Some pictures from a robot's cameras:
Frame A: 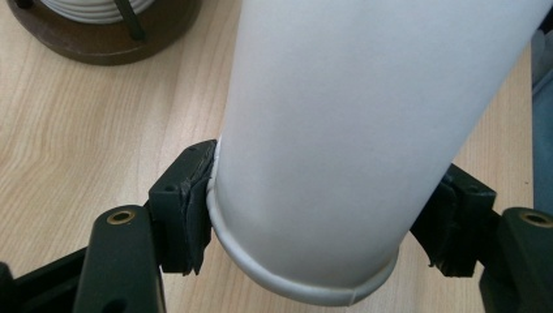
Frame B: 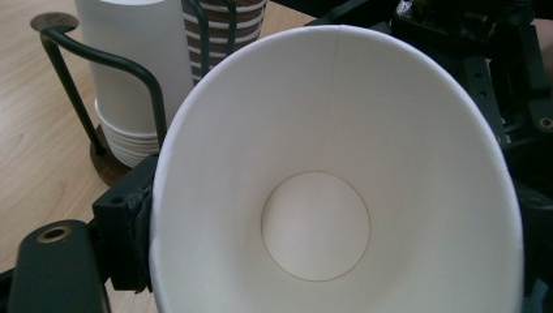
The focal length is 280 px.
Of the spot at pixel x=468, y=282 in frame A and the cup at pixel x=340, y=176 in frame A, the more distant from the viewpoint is the spot at pixel x=468, y=282 in frame A.
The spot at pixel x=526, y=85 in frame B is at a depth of 13 cm.
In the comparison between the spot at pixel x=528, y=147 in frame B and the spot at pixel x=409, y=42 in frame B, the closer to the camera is the spot at pixel x=528, y=147 in frame B.
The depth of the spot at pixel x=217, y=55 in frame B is 25 cm.
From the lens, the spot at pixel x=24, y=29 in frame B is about 33 cm away.
